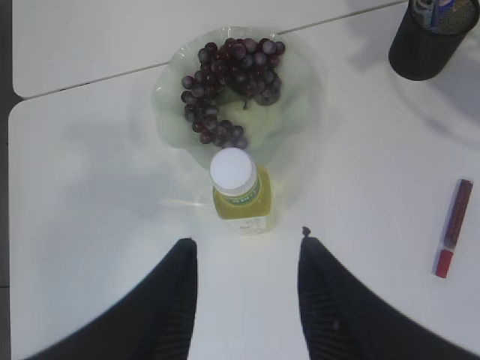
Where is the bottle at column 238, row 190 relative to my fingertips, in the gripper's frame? 0.2 in left, 2.4 in down, 7.5 in forward
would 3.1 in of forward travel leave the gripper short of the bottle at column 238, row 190 yes
